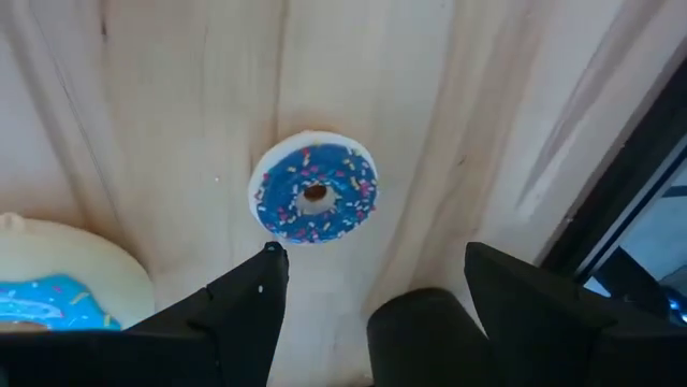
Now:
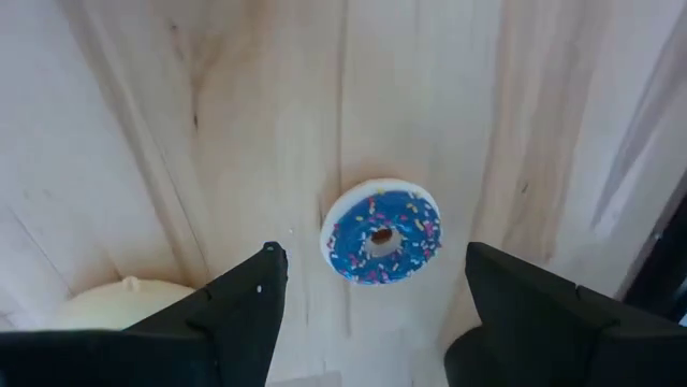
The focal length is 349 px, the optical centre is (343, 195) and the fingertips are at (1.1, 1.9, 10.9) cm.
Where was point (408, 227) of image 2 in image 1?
[344, 185]
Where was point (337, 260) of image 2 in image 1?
[264, 213]
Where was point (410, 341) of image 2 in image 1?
[337, 305]
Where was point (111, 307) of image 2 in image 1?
out of view
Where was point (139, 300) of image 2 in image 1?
[25, 243]
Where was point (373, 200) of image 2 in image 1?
[308, 152]
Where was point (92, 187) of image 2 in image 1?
out of view
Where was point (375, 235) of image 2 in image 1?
[308, 191]
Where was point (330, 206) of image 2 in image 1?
[261, 155]
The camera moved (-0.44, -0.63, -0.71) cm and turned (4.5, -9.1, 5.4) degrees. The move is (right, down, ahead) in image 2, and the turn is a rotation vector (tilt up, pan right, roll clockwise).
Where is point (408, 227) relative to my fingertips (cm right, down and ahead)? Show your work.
Same point in image 1: (344, 185)
Lens distortion: small
Corrected for the turn = (344, 185) rotated by (-4.5, 9.1, -5.4) degrees = (400, 210)
Shift in y = 210 - 227 = -17 px
Pixels from centre = 210 - 195 = 15 px
Depth = (focal length × move down - pixels from centre × move ahead) / shift = (349 × (-0.63) - 15 × (-0.71)) / (-17) = (-219.87 - (-10.65)) / (-17) = -209.22 / (-17) = 12.3 cm
Right of the camera = (x - centre x) × depth / focal length = (408 - 343) × 12.3 / 349 = 2.3 cm
Down from the camera = (y - centre y) × depth / focal length = (227 - 195) × 12.3 / 349 = 1.1 cm
Offset = (right, down, depth) - fingertips = (2.3, 1.1, 12.3) - (1.1, 1.9, 10.9) = (1.2, -0.8, 1.4) cm
Would closing now pinch that exact spot? no
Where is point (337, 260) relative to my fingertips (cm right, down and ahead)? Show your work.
Same point in image 1: (264, 213)
Lens distortion: small
Corrected for the turn = (264, 213) rotated by (-4.5, 9.1, -5.4) degrees = (324, 245)
Shift in y = 245 - 260 = -15 px
Pixels from centre = 245 - 195 = 50 px
Depth = (focal length × move down - pixels from centre × move ahead) / shift = (349 × (-0.63) - 50 × (-0.71)) / (-15) = (-219.87 - (-35.5)) / (-15) = -184.37 / (-15) = 12.3 cm
Right of the camera = (x - centre x) × depth / focal length = (337 - 343) × 12.3 / 349 = -0.2 cm
Down from the camera = (y - centre y) × depth / focal length = (260 - 195) × 12.3 / 349 = 2.3 cm
Offset = (right, down, depth) - fingertips = (-0.2, 2.3, 12.3) - (1.1, 1.9, 10.9) = (-1.3, 0.4, 1.4) cm
Would closing now pinch that exact spot? maybe
